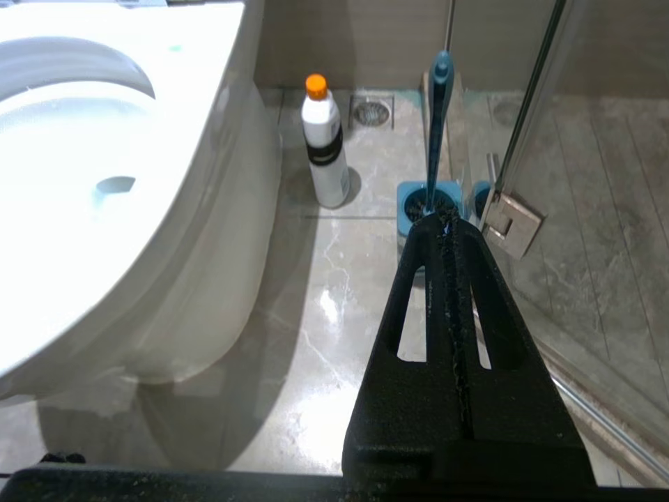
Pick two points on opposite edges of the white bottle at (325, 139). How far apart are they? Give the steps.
Real size ~ 5.6 cm
Opposite edges: (307, 143), (342, 137)
Apparent size = sqrt((342 - 307)**2 + (143 - 137)**2) = 36 px
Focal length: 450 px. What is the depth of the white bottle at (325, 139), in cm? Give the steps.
Depth = focal length * real size / apparent size = 450 * 5.6 / 36 = 70.0 cm
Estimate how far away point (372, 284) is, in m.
0.764
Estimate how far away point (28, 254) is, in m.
0.529
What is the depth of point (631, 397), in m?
0.643
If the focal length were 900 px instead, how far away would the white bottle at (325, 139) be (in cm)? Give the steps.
Depth = focal length * real size / apparent size = 900 * 5.6 / 36 = 140.0 cm
